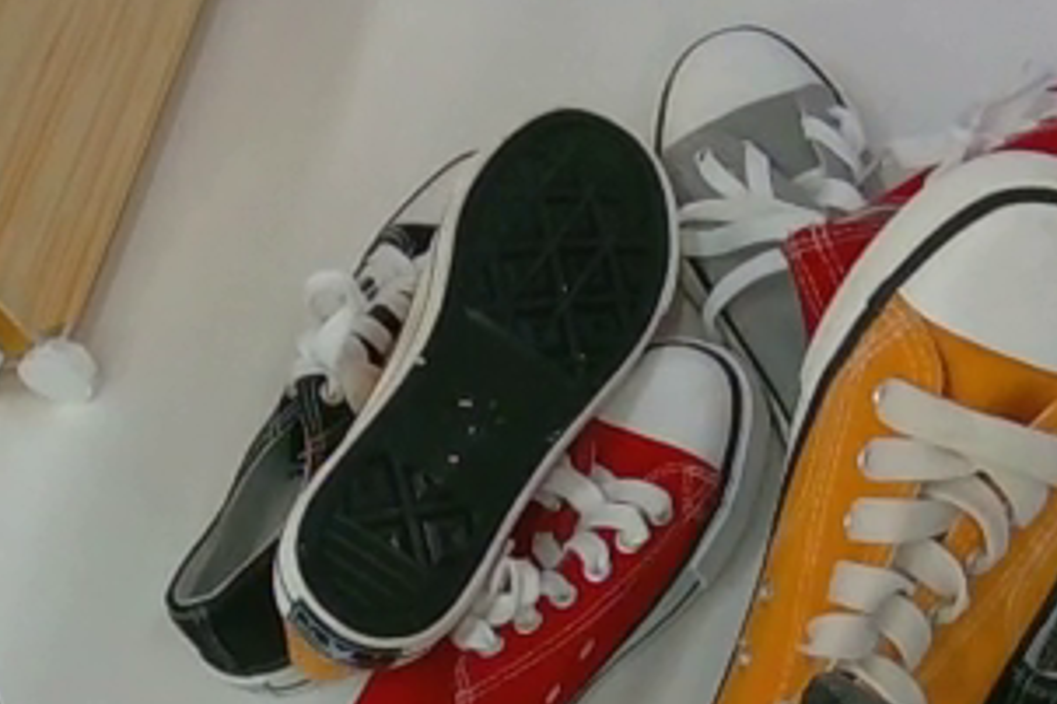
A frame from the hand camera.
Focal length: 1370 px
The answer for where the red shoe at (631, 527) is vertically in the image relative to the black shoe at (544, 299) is down.
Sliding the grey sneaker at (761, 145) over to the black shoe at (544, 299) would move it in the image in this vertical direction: down.
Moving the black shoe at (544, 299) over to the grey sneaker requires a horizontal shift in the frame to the right.
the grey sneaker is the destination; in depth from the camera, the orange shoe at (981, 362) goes farther
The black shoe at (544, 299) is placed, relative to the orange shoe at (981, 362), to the left in this shot.
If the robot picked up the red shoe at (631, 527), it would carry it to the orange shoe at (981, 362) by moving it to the right in the frame.
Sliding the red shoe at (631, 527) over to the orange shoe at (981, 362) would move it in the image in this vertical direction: up.
